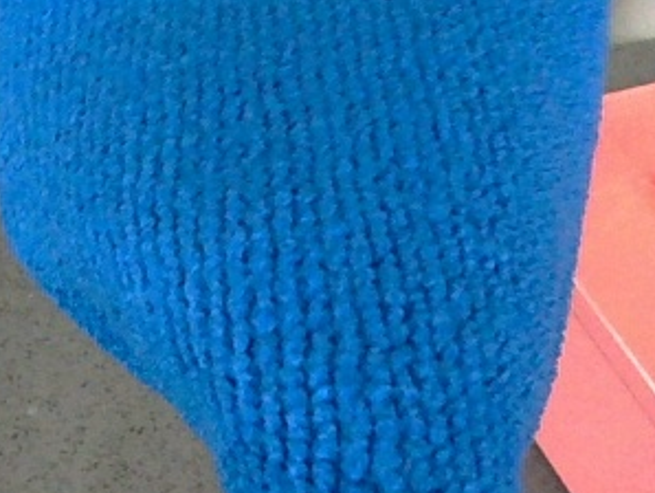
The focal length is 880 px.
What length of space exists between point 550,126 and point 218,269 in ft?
0.125

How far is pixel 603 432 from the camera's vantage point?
413 millimetres

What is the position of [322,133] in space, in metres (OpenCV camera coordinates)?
(-0.001, -0.011, 0.085)

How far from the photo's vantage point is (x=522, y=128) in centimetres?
8.8

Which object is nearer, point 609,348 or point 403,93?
point 403,93

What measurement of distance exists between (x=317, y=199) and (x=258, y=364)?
17 mm

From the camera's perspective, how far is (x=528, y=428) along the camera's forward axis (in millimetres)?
75

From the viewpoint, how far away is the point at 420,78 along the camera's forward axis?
90mm

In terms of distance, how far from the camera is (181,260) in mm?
78

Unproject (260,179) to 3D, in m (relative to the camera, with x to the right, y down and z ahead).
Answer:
(-0.006, -0.006, 0.081)

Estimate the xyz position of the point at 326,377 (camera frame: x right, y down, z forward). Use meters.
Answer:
(0.000, 0.010, 0.069)

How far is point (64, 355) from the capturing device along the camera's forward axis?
17.29 inches

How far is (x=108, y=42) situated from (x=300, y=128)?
2.8 cm

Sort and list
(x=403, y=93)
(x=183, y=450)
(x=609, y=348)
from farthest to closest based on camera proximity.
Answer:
(x=183, y=450), (x=609, y=348), (x=403, y=93)

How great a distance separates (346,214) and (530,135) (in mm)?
23

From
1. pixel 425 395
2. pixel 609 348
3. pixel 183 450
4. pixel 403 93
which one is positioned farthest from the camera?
pixel 183 450

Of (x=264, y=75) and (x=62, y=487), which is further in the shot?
(x=62, y=487)

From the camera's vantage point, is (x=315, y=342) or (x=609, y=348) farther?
(x=609, y=348)

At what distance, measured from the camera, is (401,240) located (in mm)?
77

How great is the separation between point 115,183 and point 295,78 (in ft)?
0.070

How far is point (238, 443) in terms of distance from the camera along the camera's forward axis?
0.070 m

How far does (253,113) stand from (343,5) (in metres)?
0.020

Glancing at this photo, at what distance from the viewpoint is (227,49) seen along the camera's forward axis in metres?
0.094
